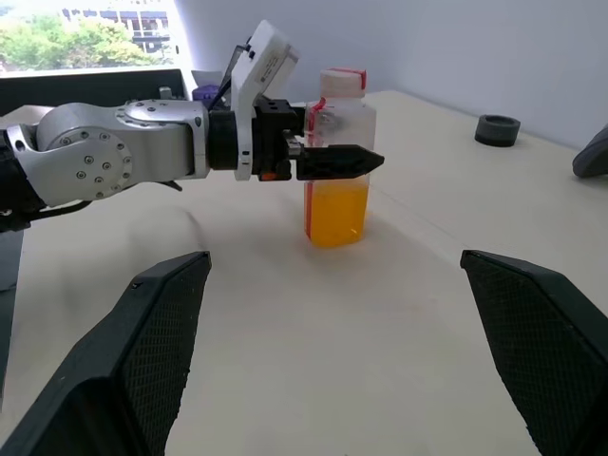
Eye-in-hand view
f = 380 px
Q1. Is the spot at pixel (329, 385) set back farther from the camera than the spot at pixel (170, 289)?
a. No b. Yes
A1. b

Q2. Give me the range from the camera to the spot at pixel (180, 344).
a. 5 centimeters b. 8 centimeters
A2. b

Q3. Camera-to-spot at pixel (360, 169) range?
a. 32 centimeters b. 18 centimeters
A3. a

